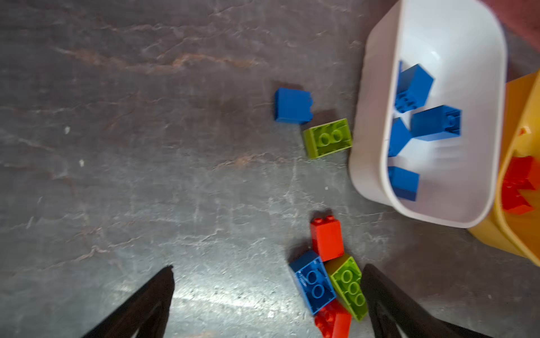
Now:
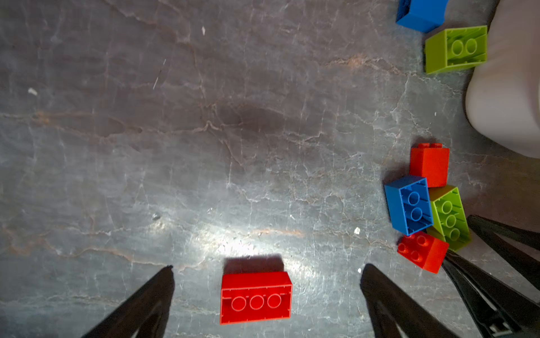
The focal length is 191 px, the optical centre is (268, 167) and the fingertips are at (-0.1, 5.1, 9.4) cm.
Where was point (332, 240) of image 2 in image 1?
[246, 331]
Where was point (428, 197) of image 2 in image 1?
[326, 273]
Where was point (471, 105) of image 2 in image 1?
[352, 178]
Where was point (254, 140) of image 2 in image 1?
[147, 253]
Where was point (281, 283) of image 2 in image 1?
out of view
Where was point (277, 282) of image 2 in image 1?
out of view
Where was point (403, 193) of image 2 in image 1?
[302, 273]
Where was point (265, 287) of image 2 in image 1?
out of view
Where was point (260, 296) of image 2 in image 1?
out of view
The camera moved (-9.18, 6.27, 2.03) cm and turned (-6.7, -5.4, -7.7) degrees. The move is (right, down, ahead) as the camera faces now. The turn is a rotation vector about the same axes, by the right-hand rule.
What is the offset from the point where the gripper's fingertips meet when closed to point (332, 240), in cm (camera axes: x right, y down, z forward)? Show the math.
Match in image 1: (246, 331)
Lens distortion: small
With the camera's turn undone = (246, 331) rotated by (6.7, 5.4, 7.7) degrees = (247, 291)
Parallax in x = 247 − 332 = -85 px
Pixels from centre = 247 − 268 = -21 px
Depth = (focal length × move right − pixels from centre × move ahead) ÷ parallax = (191 × (-9.18) − (-21) × 2.03) ÷ (-85) = (-1753.38 − (-42.63)) ÷ (-85) = -1710.75 ÷ (-85) = 20.1 cm
Right of the camera ≈ 6.8 cm
Down from the camera ≈ 7.2 cm
Offset = (right, down, depth) − fingertips = (6.8, 7.2, 20.1) − (-0.1, 5.1, 9.4) = (6.9, 2.1, 10.7) cm
Would the fingertips close on that exact spot? no
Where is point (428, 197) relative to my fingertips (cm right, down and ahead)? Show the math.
Match in image 1: (326, 273)
Lens distortion: small
With the camera's turn undone = (326, 273) rotated by (6.7, 5.4, 7.7) degrees = (329, 256)
Parallax in x = 329 − 428 = -99 px
Pixels from centre = 329 − 268 = 61 px
Depth = (focal length × move right − pixels from centre × move ahead) ÷ parallax = (191 × (-9.18) − 61 × 2.03) ÷ (-99) = (-1753.38 − 123.83) ÷ (-99) = -1877.21 ÷ (-99) = 19.0 cm
Right of the camera ≈ 16.1 cm
Down from the camera ≈ 2.8 cm
Offset = (right, down, depth) − fingertips = (16.1, 2.8, 19.0) − (-0.1, 5.1, 9.4) = (16.2, -2.3, 9.6) cm
Would the fingertips close on that exact spot? no
